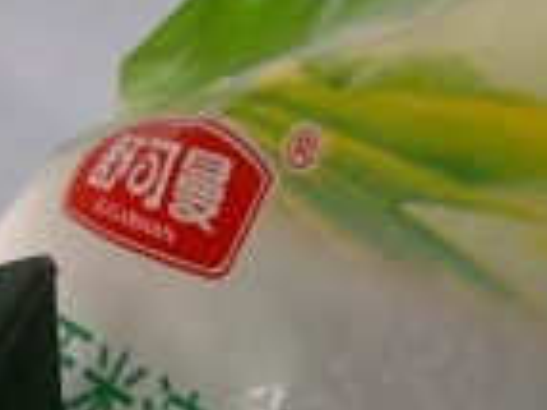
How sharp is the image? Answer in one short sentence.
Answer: The image is rather blurry and low in resolution.
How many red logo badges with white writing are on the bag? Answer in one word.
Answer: One
For this image, determine the depth of the surface at (545, 339). Give it in mm. Use a full sentence.
Answer: The surface at (545, 339) sits 76 mm from the camera.
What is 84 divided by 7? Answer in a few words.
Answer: It is 12.
Estimate how far from the lens the surface at (284, 116) is. Give it in mm. Use a full sentence.
Answer: The picture puts the surface at (284, 116) at a depth of 97 mm.
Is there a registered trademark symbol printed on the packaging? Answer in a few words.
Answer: Yes, there is one.
